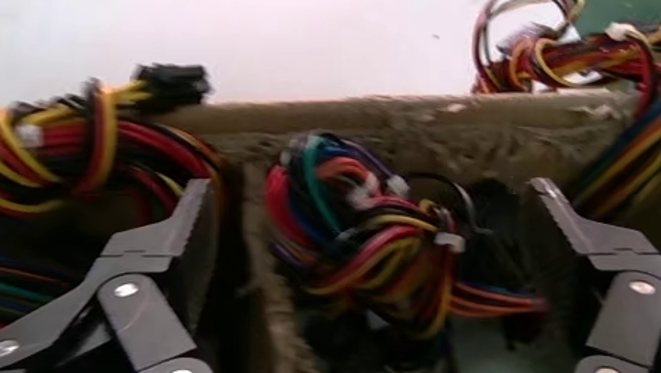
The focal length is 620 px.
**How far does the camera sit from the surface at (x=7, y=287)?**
Around 14.1 cm

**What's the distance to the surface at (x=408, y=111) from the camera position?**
Around 18.9 cm

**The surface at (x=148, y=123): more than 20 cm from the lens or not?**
No

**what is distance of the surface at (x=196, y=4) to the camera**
Around 56.5 cm

